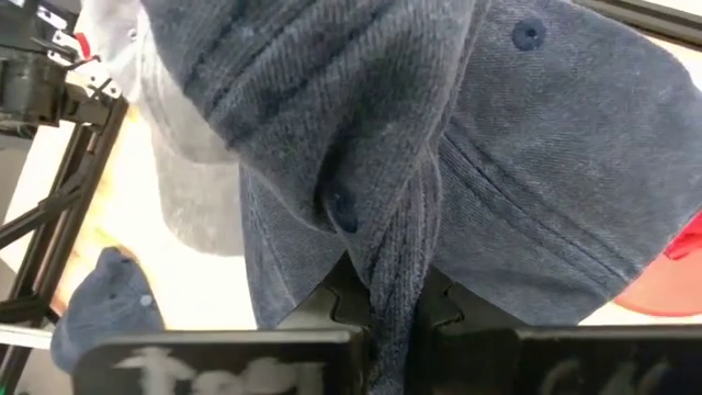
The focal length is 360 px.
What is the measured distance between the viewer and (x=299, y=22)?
73mm

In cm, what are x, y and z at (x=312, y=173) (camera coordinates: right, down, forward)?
(-0.9, -0.5, 8.5)

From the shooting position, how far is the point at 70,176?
600mm

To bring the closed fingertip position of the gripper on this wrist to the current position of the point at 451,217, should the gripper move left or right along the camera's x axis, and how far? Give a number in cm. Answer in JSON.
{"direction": "right", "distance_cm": 2.6}

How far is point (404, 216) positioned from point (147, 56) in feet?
0.653

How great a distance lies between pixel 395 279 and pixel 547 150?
80 mm

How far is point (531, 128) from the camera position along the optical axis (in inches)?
4.74

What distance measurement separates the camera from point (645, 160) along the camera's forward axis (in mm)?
122

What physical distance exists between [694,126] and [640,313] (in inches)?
11.18

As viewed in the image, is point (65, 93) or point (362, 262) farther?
point (65, 93)

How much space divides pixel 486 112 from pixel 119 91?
2.030ft

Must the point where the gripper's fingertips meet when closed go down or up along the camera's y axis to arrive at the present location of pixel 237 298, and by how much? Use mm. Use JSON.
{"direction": "down", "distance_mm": 127}

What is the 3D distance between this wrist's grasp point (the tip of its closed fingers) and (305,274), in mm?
25

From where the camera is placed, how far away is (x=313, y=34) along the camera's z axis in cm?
7.4

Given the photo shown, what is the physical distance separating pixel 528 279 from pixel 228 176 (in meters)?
0.192

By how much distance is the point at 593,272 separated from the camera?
0.413ft

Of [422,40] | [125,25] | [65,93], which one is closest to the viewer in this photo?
[422,40]

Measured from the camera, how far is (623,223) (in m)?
0.125

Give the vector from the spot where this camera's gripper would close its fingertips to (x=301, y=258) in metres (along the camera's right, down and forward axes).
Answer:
(-0.025, 0.001, 0.002)

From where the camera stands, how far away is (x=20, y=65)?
43.6 cm

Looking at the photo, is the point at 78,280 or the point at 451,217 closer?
the point at 451,217

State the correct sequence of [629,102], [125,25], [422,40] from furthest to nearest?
[125,25] → [629,102] → [422,40]

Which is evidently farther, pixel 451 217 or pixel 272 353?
pixel 451 217

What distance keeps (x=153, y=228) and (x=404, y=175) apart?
0.575 m

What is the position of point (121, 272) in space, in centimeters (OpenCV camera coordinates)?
(-35.5, 12.2, 55.3)

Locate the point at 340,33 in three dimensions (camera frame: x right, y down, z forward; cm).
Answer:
(-0.2, -3.3, 7.3)

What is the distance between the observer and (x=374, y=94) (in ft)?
0.254
